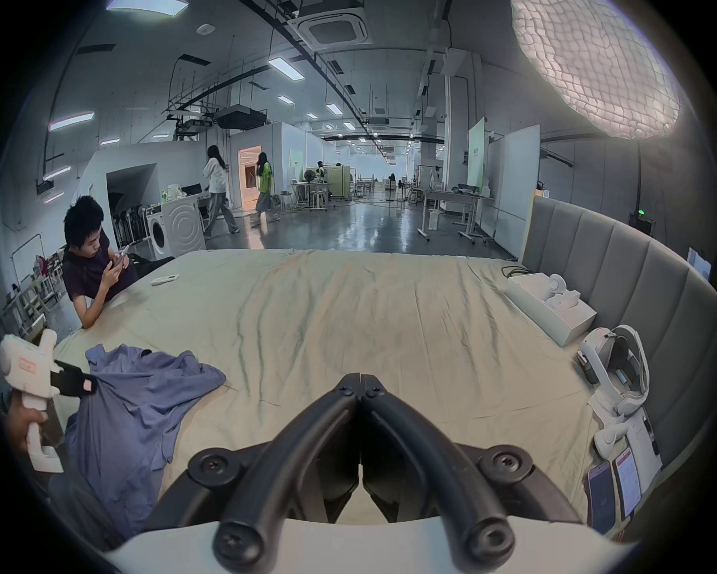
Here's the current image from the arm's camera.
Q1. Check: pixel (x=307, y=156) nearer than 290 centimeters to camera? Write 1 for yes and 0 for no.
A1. 0

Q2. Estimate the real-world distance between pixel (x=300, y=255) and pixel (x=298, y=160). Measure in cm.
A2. About 714.3 centimeters

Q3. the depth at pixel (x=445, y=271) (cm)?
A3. About 78.2 centimeters

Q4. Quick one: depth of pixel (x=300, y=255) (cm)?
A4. About 92.3 centimeters

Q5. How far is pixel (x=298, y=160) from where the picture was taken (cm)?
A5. About 636.3 centimeters

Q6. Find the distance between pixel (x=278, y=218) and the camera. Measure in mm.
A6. About 4684 millimeters

